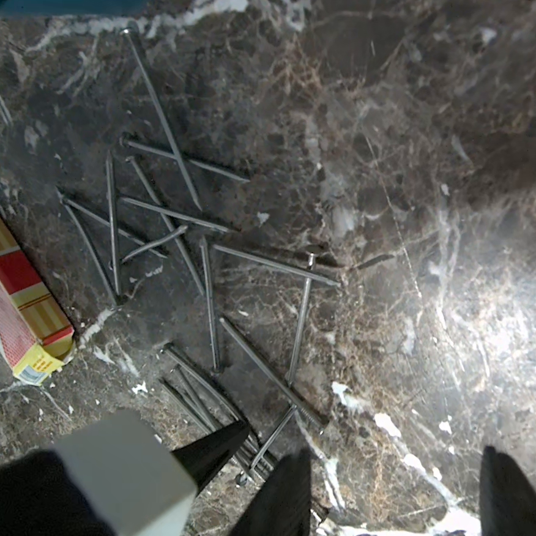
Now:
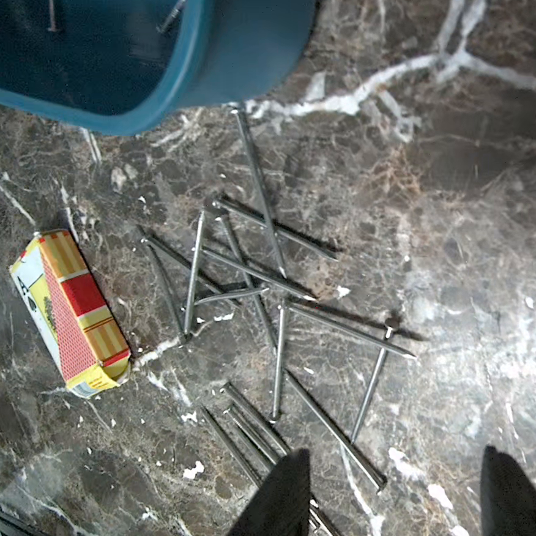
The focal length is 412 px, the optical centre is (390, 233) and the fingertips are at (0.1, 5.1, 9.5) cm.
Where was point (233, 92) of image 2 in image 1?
out of view
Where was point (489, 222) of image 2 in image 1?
[394, 105]
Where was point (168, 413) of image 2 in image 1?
[119, 389]
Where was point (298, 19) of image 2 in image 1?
out of view
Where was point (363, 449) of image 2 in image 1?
[305, 390]
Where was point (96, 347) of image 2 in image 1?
[33, 326]
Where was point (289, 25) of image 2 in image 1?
out of view
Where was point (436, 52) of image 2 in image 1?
out of view
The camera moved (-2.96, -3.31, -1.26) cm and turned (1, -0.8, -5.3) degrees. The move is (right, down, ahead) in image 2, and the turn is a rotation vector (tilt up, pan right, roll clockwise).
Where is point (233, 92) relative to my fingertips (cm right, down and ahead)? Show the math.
In image 1: out of view, so can't triangulate
Depth by eye ≈ 14.4 cm
Right of the camera ≈ -5.5 cm
Down from the camera ≈ -4.6 cm
From the fingertips = (right, down, depth) − fingertips = (-5.5, -4.6, 14.4) − (0.1, 5.1, 9.5) = (-5.6, -9.7, 4.9) cm
Between the fingers? no
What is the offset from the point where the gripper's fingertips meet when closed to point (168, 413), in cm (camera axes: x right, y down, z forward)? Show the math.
In image 1: (119, 389)
Lens distortion: small
Without the rotation = (119, 389) rotated by (-1, 0.8, 5.3) degrees = (112, 370)
Disparity in x = 112 − 168 = -56 px
Pixels from centre = 112 − 390 = -278 px
Depth = (focal length × move right − pixels from centre × move ahead) ÷ disparity = (412 × (-2.96) − (-278) × (-1.26)) ÷ (-56) = (-1219.52 − 350.28) ÷ (-56) = -1569.8 ÷ (-56) = 28.0 cm
Right of the camera ≈ -15.1 cm
Down from the camera ≈ 11.4 cm
From the fingertips = (right, down, depth) − fingertips = (-15.1, 11.4, 28.0) − (0.1, 5.1, 9.5) = (-15.2, 6.3, 18.5) cm
Between the fingers? no
